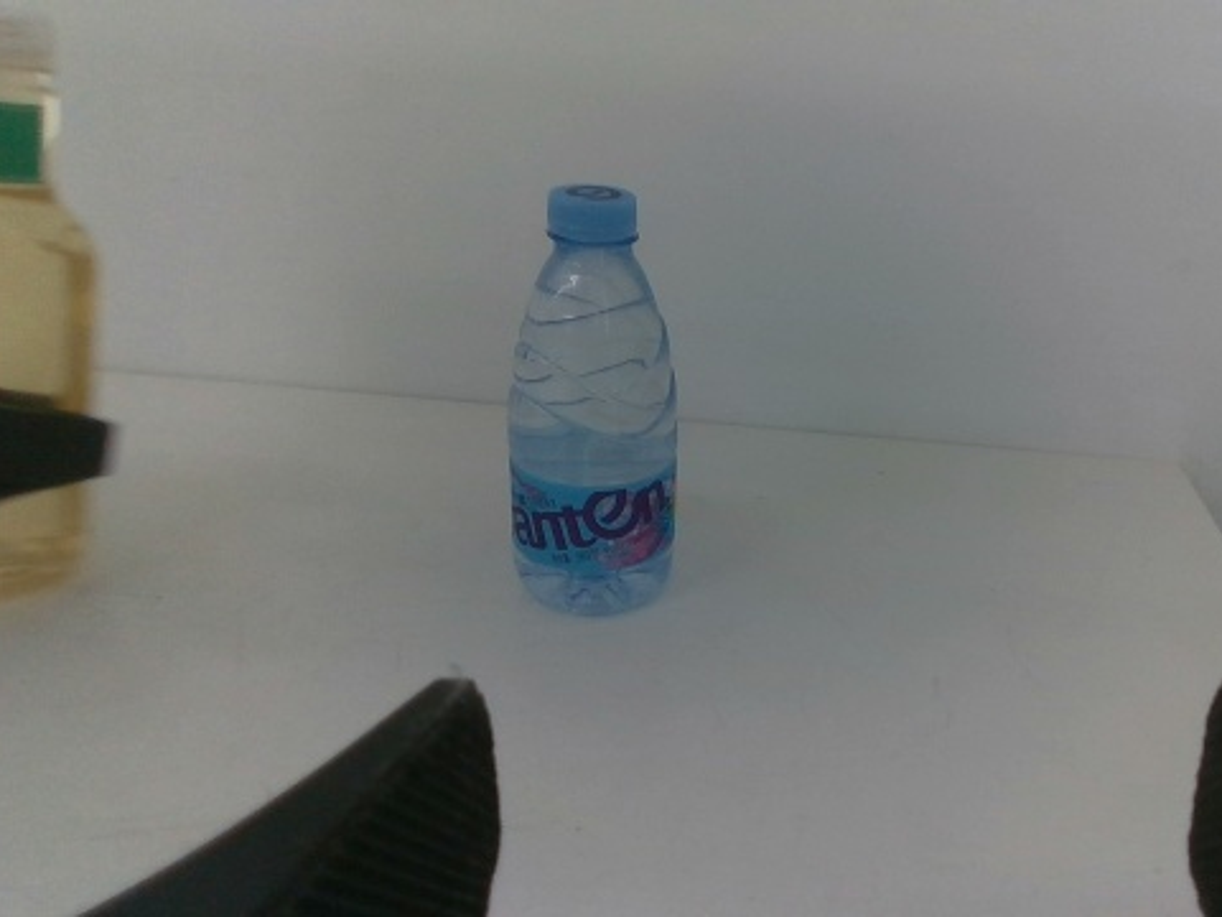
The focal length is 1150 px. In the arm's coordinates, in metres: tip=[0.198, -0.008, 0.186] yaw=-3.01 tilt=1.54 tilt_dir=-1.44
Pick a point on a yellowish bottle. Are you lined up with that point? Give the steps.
Yellowish bottle: at (31, 245)
Going straight down, the gripper lands: below the image
Gap right in the image ≈ -0.273 m
Gap up in the image ≈ 0.308 m
Image right, in the arm's axes = (cos(yaw), sin(yaw)) = (cos(-3.01), sin(-3.01)) = (-0.991, -0.131)
Image up, in the arm's axes = (-sin(yaw), cos(yaw)) = (0.131, -0.991)
Move = gap right · image right + gap up · image up = -0.273 · (-0.991, -0.131) + 0.308 · (0.131, -0.991) = (0.311, -0.269) m
Goal = tip + move = (0.198, -0.008) + (0.311, -0.269) = (0.509, -0.277) m
Distance to move = √(0.311² + (-0.269)²) = 0.411 m
Lined up (within 0.02 m)? 0.411 ≥ 0.02, so no
